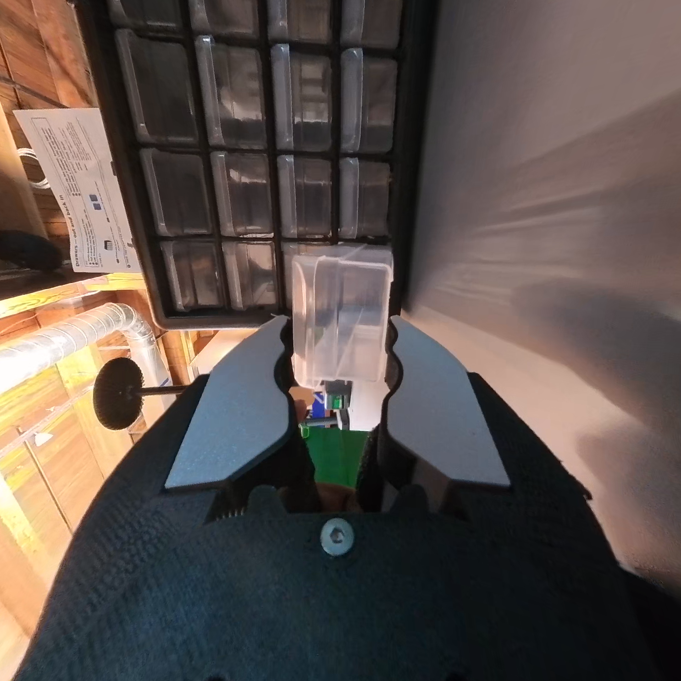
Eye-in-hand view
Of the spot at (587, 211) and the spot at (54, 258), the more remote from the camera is the spot at (54, 258).
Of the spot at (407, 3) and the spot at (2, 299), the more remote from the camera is the spot at (2, 299).
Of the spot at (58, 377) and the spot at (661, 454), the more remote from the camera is the spot at (58, 377).
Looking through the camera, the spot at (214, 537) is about 5 centimeters away.
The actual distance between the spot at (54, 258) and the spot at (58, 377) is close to 135 centimeters.
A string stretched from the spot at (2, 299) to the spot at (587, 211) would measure 237 centimeters.
